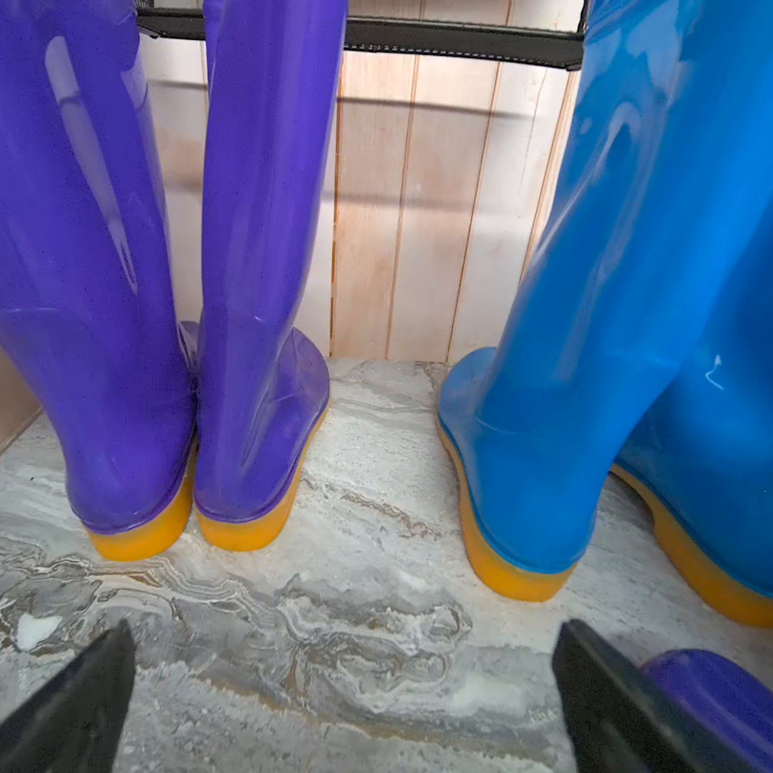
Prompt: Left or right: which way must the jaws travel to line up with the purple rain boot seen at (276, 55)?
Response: With respect to the fingers, the purple rain boot seen at (276, 55) is located on the left.

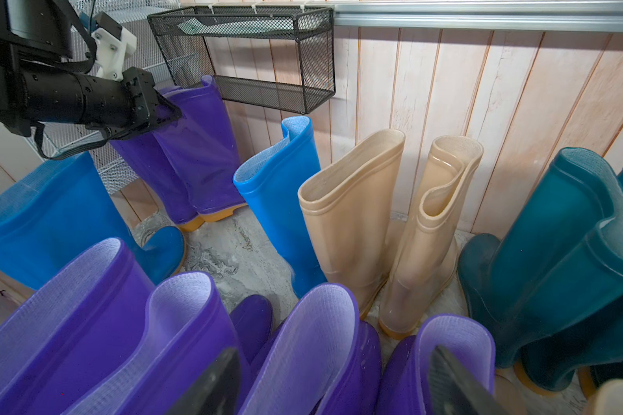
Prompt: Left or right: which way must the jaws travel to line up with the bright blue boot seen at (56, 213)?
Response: With respect to the fingers, the bright blue boot seen at (56, 213) is located on the left.

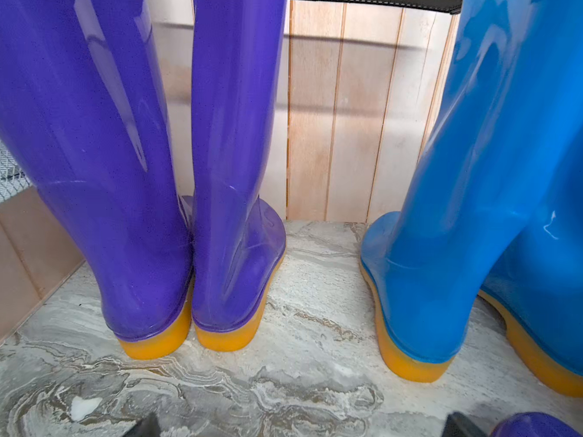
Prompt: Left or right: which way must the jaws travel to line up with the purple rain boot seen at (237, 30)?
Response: With respect to the fingers, the purple rain boot seen at (237, 30) is located on the left.

